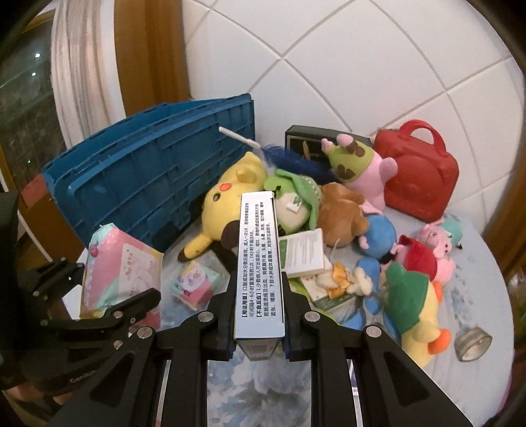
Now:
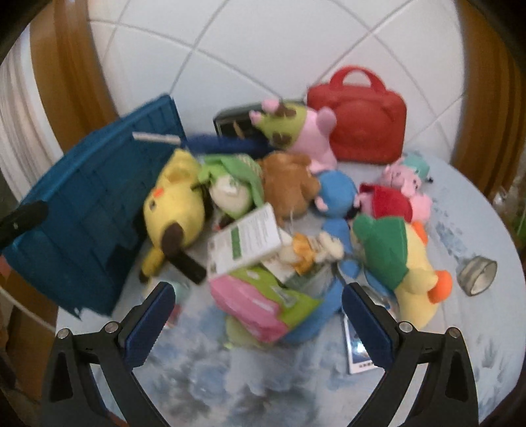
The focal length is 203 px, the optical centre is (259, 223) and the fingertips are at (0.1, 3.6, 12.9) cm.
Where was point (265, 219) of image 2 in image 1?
[314, 242]
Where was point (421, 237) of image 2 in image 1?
[437, 296]
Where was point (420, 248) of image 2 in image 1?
[434, 305]
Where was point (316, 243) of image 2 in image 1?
[352, 276]
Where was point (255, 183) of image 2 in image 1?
[315, 207]
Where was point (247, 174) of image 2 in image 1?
[311, 197]
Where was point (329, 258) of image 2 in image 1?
[358, 292]
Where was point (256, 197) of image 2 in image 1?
[312, 219]
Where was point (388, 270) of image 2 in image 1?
[402, 316]
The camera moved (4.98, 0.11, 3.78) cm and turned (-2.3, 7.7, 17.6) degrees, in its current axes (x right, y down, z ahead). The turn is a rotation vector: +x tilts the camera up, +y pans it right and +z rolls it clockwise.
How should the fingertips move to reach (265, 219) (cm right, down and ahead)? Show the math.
In image 1: (314, 242)
Lens distortion: too large to triangulate
Depth by eye ≈ 37.2 cm
Right of the camera ≈ 1.2 cm
Down from the camera ≈ -0.6 cm
From the fingertips = (right, down, depth) − fingertips = (1.2, -0.6, 37.2) − (0.1, 3.6, 12.9) = (1.1, -4.2, 24.3) cm
Between the fingers? no
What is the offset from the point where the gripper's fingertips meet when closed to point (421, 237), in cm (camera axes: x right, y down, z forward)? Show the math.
In image 1: (437, 296)
Lens distortion: too large to triangulate
Depth by eye ≈ 22.5 cm
Right of the camera ≈ 23.7 cm
Down from the camera ≈ 2.1 cm
From the fingertips = (right, down, depth) − fingertips = (23.7, 2.1, 22.5) − (0.1, 3.6, 12.9) = (23.6, -1.5, 9.6) cm
Between the fingers? no
